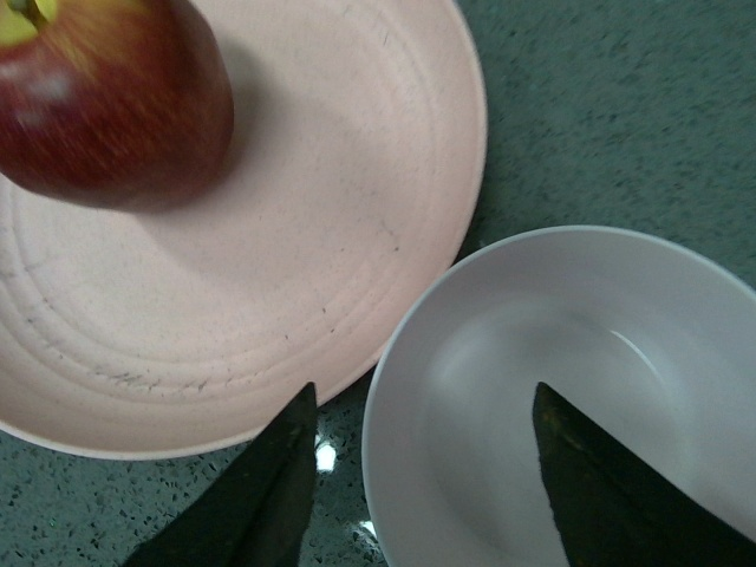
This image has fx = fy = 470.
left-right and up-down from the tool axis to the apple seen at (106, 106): left: 8 cm and up: 5 cm
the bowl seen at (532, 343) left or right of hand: right
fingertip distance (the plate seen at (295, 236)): 10 cm
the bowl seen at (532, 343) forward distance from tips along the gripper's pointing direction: 6 cm
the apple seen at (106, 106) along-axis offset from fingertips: 5 cm
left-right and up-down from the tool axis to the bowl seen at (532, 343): right: 5 cm and down: 3 cm
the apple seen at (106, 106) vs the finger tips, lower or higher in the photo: higher
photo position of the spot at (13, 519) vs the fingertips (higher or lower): lower
